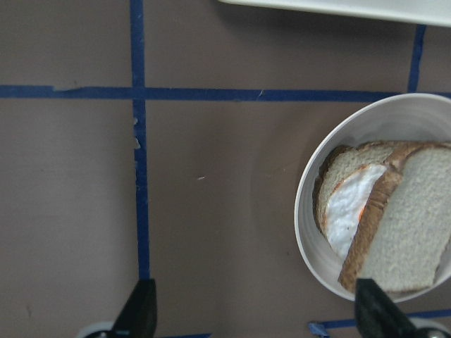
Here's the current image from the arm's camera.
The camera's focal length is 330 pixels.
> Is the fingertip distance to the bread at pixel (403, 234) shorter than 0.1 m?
No
